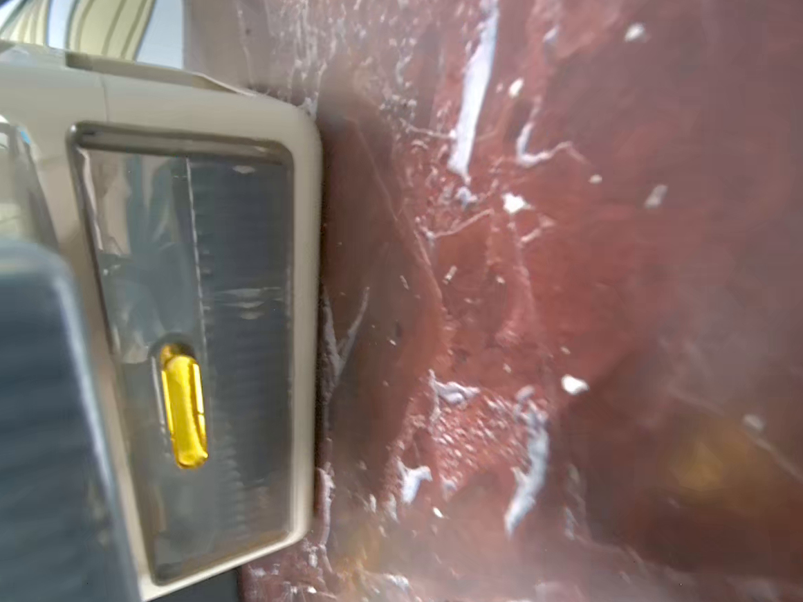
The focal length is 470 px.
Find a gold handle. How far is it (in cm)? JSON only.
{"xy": [183, 394], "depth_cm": 18.0}
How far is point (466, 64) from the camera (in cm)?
11.2
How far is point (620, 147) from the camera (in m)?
0.08
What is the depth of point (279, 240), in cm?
18.2
